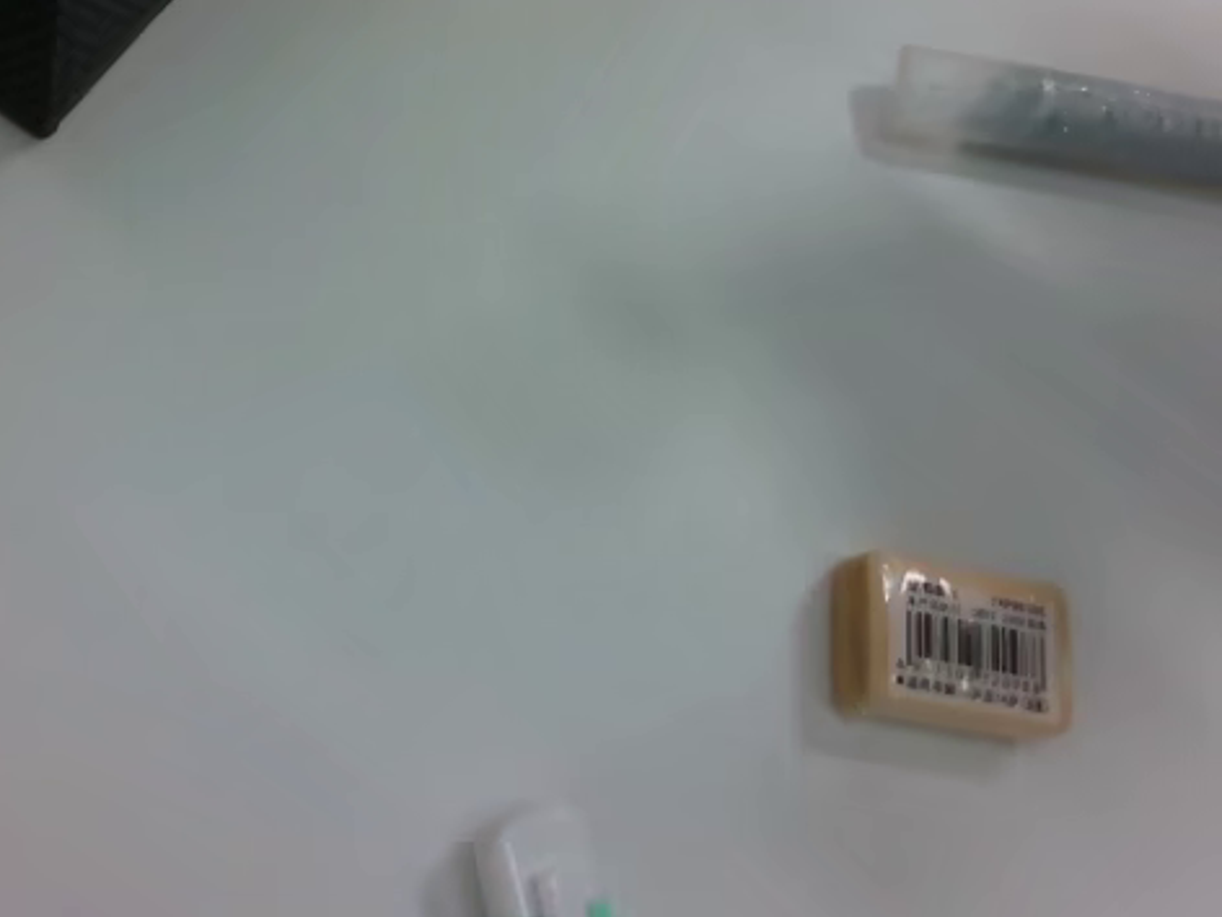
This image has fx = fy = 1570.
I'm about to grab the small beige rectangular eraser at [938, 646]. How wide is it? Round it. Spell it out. Two centimetres.
